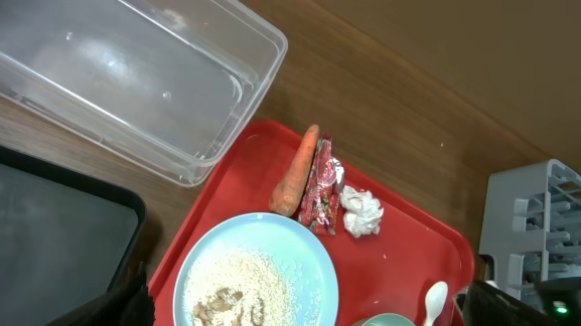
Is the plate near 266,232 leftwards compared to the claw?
Yep.
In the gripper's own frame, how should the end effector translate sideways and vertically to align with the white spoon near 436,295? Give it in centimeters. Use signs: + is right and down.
[18, 27]
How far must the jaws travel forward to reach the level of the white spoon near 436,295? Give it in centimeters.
27
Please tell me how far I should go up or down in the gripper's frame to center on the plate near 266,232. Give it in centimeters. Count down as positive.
15
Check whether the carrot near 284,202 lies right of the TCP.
Nope.
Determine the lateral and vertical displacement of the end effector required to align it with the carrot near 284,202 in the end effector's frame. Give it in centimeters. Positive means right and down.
[-3, 12]
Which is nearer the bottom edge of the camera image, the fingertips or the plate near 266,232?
The fingertips.
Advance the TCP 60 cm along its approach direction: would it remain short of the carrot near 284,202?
Nope.
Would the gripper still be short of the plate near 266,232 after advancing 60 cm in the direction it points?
Nope.
